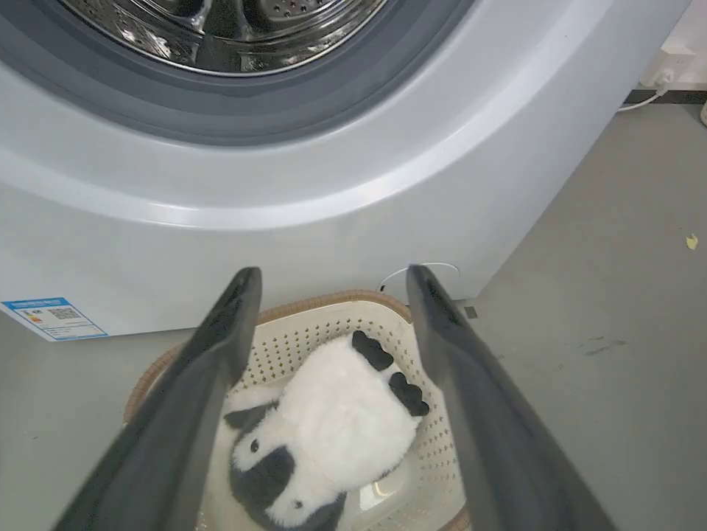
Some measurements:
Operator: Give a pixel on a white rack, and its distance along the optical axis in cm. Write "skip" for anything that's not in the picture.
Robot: skip
Operator: How far does the camera sit from the basket near (x=294, y=339), in cm? Write "skip" for anything that's not in the picture.
Robot: Looks like 42.1 cm.
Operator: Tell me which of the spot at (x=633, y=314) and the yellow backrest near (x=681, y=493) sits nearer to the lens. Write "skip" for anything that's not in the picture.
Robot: skip
Operator: So is the spot at (x=132, y=304) further from the camera than 30 cm, would you say?
Robot: Yes
Operator: i need the depth for the plush panda
In cm, please. Write "skip" for anything that's not in the picture.
Robot: Roughly 35.2 cm from the viewpoint.
